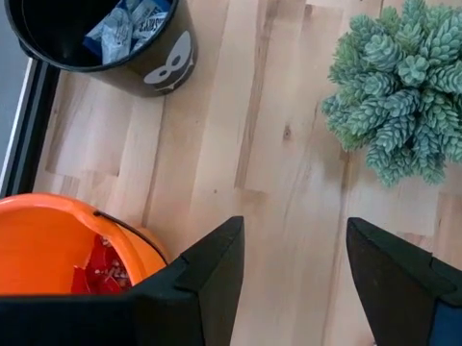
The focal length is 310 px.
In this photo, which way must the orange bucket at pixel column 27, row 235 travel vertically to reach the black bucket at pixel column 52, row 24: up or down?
Up.
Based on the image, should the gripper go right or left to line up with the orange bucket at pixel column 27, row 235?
Left.
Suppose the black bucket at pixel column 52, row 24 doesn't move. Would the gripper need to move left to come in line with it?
Yes.
